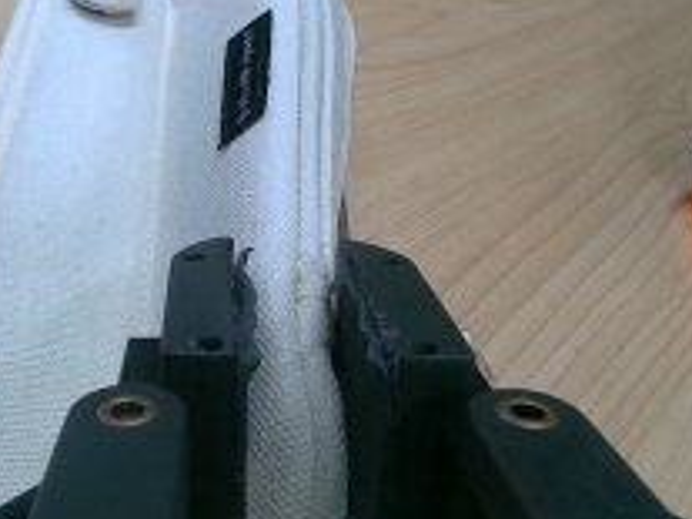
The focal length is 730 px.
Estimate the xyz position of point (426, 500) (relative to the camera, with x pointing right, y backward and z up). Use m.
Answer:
(0.009, -0.087, -0.029)

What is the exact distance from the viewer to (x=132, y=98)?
0.23 meters

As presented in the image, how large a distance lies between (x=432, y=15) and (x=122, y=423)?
337mm

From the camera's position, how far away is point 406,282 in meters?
0.10

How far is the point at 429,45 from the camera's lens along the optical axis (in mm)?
352

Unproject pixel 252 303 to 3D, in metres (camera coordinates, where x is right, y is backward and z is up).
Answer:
(-0.014, -0.110, -0.007)

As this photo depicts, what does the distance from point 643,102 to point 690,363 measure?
6.57 inches

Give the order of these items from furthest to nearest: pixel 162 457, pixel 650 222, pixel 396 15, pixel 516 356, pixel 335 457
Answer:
pixel 396 15 → pixel 650 222 → pixel 516 356 → pixel 335 457 → pixel 162 457

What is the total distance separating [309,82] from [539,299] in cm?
13.7

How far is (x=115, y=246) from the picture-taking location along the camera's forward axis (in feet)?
0.63

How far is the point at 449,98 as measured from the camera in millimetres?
327

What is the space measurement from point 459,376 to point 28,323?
0.13m

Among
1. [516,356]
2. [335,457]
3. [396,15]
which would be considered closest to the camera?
[335,457]

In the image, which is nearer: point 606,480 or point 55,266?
point 606,480

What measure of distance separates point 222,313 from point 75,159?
143 millimetres

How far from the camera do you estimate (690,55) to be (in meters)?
0.45

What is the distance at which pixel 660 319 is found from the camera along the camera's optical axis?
0.28 m

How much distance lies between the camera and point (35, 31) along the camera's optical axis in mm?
242

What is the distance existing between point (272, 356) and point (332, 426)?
0.01m

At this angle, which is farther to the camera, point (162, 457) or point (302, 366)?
point (302, 366)

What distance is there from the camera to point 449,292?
0.806 feet

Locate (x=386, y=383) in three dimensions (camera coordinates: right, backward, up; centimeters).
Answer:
(0.4, -8.6, -1.5)

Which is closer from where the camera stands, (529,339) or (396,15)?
(529,339)
